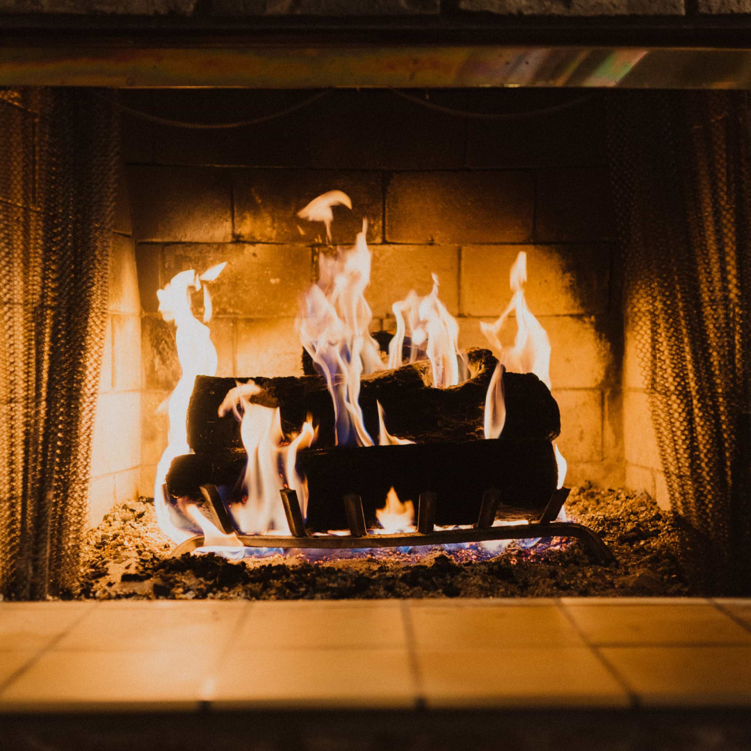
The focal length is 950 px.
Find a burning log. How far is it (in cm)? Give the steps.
Location: (401, 474)
Edges: (167, 480), (557, 477)
Size in pixels = sqrt((557 - 167)^2 + (480 - 477)^2) = 390 px
True size ≈ 51.8 cm
Depth = focal length * true size / size in pixels = 950 * 51.8 / 390 = 126.2 cm
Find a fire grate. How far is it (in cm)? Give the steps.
Location: (414, 537)
Edges: (167, 499), (599, 537)
Size in pixels = sqrt((599 - 167)^2 + (537 - 499)^2) = 434 px
True size ≈ 56.2 cm
Depth = focal length * true size / size in pixels = 950 * 56.2 / 434 = 123.0 cm
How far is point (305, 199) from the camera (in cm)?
155.5
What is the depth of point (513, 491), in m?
1.257
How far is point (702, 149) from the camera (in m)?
1.142
